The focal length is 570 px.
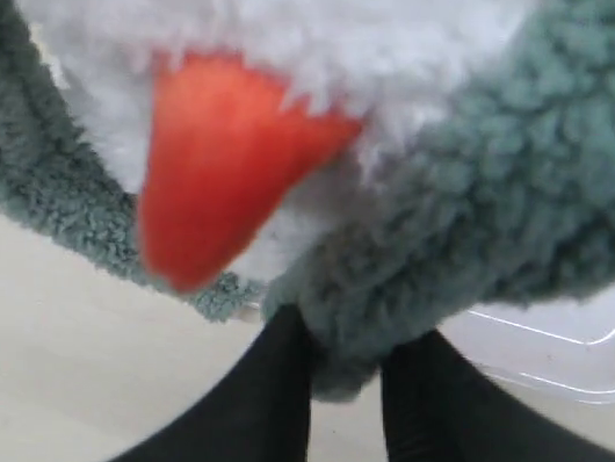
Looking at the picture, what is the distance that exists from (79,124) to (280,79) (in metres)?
0.114

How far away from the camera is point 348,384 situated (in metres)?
0.108

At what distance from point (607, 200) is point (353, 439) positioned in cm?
18.5

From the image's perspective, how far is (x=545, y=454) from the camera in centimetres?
6.1

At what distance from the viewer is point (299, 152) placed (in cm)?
6.3

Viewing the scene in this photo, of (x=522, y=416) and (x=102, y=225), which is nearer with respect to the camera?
(x=522, y=416)

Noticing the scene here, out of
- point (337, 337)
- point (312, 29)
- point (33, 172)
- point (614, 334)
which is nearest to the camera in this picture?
point (312, 29)

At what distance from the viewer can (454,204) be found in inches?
2.70

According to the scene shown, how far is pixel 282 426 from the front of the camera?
0.244 ft

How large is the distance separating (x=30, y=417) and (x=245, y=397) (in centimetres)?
20.3

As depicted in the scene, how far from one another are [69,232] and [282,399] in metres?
0.110

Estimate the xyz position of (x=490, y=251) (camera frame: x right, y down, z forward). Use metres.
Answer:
(0.023, 0.002, 0.070)

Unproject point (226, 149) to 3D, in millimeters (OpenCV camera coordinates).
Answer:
(-8, -9, 60)

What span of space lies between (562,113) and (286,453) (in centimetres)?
4.7

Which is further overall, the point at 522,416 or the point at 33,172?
the point at 33,172

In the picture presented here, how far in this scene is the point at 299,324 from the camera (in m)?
0.105

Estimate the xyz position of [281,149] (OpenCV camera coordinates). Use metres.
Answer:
(-0.003, -0.009, 0.061)

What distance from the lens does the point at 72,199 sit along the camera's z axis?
16.4 centimetres

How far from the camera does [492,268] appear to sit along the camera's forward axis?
0.072m

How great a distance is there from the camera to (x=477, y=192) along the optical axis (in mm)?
66

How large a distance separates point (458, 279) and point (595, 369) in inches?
6.73

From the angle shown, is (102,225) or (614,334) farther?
(614,334)

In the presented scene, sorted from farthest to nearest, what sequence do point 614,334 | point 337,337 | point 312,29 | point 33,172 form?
point 614,334 → point 33,172 → point 337,337 → point 312,29
